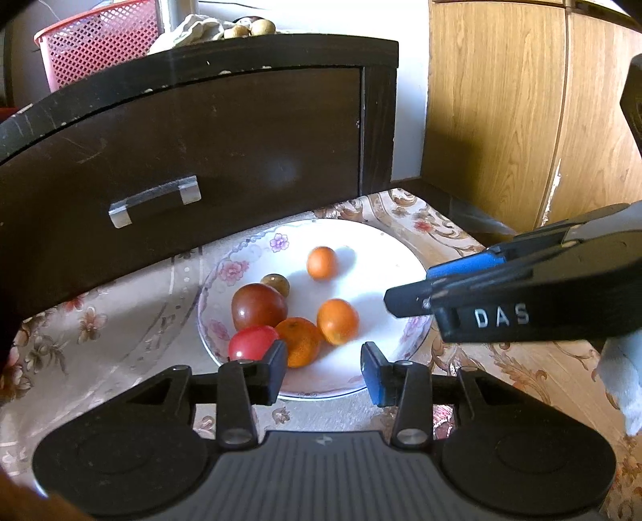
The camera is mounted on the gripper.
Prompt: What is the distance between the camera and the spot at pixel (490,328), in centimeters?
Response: Roughly 8.6 centimeters.

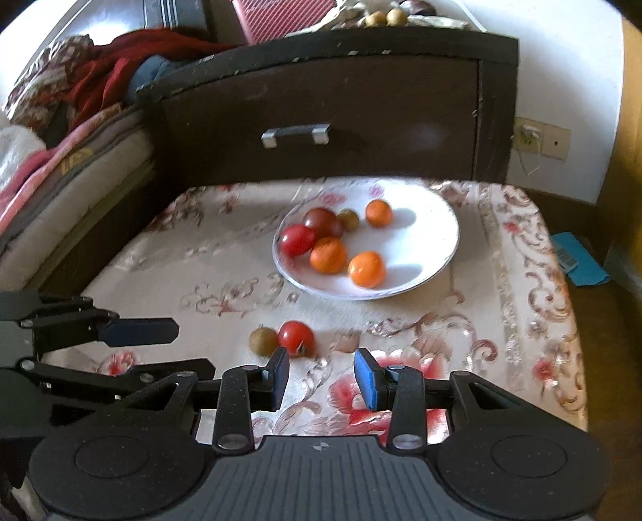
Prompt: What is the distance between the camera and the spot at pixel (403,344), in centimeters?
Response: Roughly 23.0 centimeters.

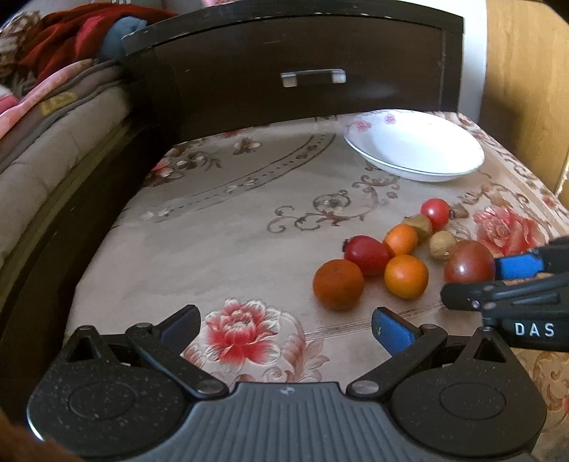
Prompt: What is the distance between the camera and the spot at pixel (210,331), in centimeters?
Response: Roughly 17.8 centimeters.

